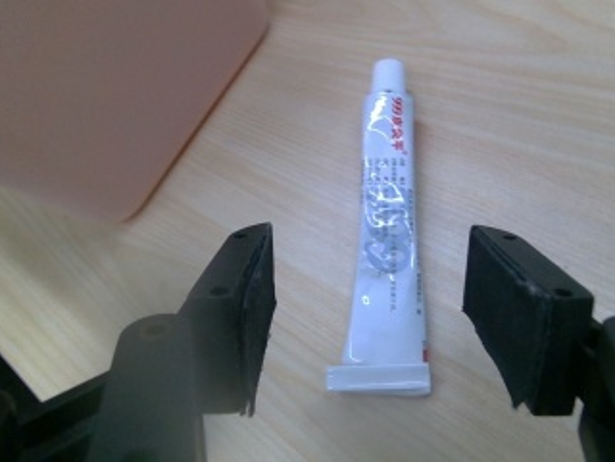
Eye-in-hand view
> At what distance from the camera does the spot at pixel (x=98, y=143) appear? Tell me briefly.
Depth: 7.1 in.
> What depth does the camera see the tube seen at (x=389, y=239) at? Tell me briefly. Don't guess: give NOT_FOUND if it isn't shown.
Close to 5.8 in.
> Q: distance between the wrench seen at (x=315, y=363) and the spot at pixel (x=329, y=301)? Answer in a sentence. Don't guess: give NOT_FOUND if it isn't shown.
NOT_FOUND
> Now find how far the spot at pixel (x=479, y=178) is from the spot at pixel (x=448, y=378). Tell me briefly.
Estimated: 3.0 in.
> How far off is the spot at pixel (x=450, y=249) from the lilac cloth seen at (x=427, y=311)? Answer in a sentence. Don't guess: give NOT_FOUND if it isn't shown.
NOT_FOUND
